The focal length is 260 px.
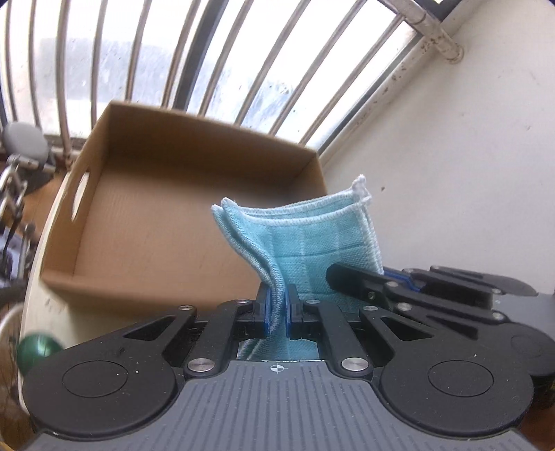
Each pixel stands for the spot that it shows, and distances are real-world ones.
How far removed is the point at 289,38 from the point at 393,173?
19.28 inches

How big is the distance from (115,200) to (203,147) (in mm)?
164

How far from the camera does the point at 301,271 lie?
6.35 inches

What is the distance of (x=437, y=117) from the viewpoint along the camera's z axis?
22.16 inches

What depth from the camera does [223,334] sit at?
2.92 inches

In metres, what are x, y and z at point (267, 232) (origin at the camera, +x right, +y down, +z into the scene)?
(-0.008, 0.001, 0.160)

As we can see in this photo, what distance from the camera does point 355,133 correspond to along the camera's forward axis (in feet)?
2.76

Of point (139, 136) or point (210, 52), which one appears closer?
point (139, 136)

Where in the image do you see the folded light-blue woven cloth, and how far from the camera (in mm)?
(312, 246), 162 mm

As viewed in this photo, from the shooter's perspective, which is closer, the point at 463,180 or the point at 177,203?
the point at 177,203

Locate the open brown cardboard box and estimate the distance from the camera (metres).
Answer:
(167, 222), 0.369 metres

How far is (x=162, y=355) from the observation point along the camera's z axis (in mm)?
62

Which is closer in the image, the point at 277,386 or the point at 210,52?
the point at 277,386

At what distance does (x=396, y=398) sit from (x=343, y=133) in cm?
91.0

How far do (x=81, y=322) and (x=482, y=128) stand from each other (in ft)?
2.69

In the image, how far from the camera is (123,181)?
36.1cm

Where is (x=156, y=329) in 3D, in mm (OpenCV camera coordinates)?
(-44, 34, 80)

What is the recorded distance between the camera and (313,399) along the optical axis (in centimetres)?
5.0

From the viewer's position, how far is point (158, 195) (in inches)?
15.03
